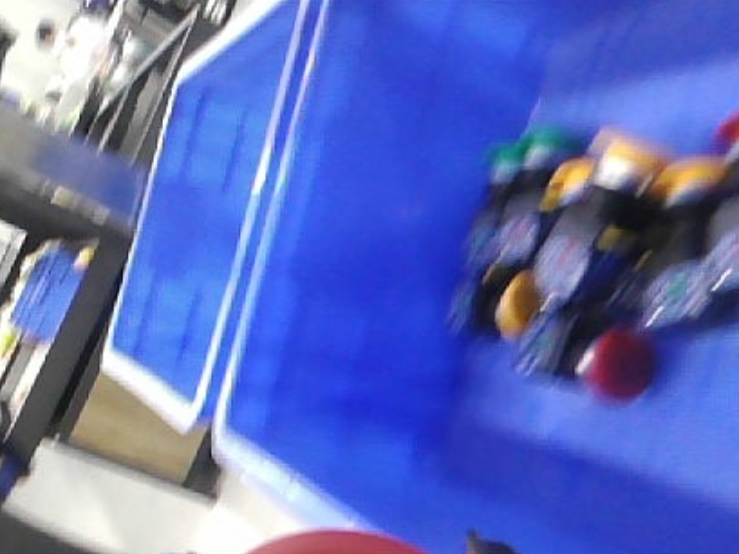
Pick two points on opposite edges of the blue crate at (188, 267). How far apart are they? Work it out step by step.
Real size ≈ 33.0 cm
Edges: (152, 405), (257, 7)
Size in the image = sqrt((257 - 152)^2 + (405 - 7)^2) = 412 px
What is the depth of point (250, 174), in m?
1.007
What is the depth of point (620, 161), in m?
0.430
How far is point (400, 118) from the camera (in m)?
0.569
